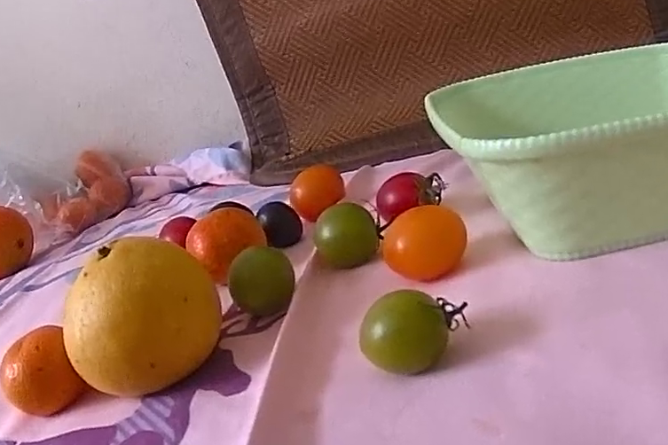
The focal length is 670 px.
[request] If the camera pans left, will the grapefruit near (x=143, y=316) drift toward the middle of the frame?
[reply] yes
[request] From the viewpoint of someone looking back toward the camera, is the grapefruit near (x=143, y=316) right of the green tomato near (x=404, y=331)?
[reply] yes
